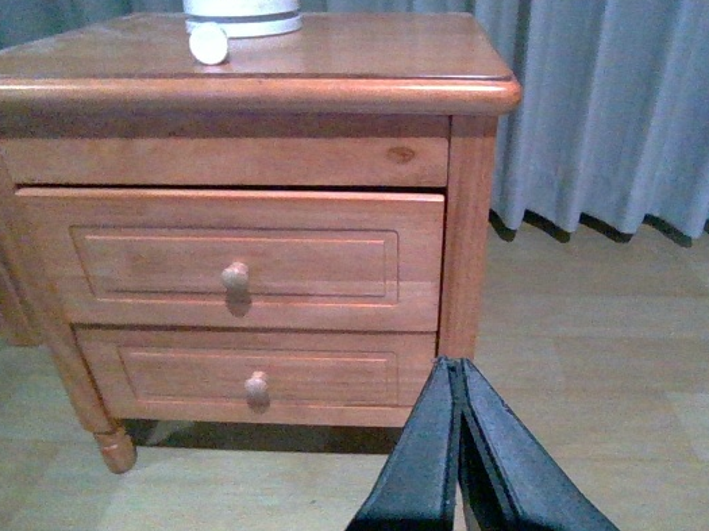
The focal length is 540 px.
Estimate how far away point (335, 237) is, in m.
0.489
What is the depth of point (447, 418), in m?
0.081
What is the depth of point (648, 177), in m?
1.116
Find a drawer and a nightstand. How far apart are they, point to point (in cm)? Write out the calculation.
Drawer: at (328, 260), depth ≈ 50.3 cm
Nightstand: at (245, 239), depth ≈ 49.6 cm
Gap across the image ≈ 7.9 cm
Depth gap = 50.3 − 49.6 = 0.7 cm
Distance = √(gap across the image² + depth gap²) = √(7.9² + 0.7²) = 7.9 cm
